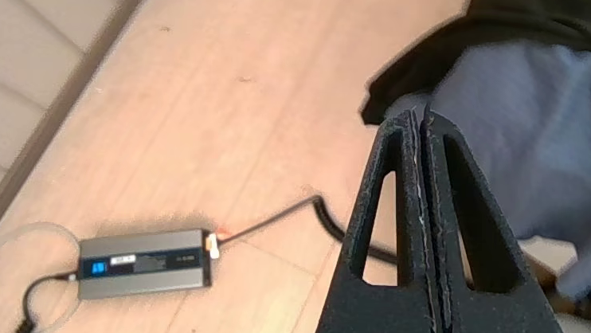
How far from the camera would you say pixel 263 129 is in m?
1.029

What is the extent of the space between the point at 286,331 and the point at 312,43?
566 mm

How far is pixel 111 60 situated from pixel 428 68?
2.622 feet

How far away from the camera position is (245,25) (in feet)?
3.595

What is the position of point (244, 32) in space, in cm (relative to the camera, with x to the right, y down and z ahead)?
(-10.4, -28.4, 109.3)

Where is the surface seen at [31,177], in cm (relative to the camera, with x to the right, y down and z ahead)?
(-49.9, 1.8, 106.4)

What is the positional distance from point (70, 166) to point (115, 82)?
0.621 feet

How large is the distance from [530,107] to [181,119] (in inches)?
30.73

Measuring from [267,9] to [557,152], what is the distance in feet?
2.714

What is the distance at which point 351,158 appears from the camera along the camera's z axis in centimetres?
99.3

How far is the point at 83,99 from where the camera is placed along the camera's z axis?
1105 millimetres

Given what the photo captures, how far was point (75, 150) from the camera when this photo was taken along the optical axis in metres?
1.073

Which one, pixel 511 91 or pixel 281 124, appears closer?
pixel 511 91

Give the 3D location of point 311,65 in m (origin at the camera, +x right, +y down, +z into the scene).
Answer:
(0.037, -0.208, 1.053)

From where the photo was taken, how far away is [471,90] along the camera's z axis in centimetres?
43.7

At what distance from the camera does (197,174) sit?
1025 mm

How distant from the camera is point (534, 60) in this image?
1.303 feet

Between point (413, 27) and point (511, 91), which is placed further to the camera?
point (413, 27)

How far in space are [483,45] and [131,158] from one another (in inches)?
31.05

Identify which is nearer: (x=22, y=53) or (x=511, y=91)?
(x=511, y=91)

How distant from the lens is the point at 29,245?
1026 millimetres
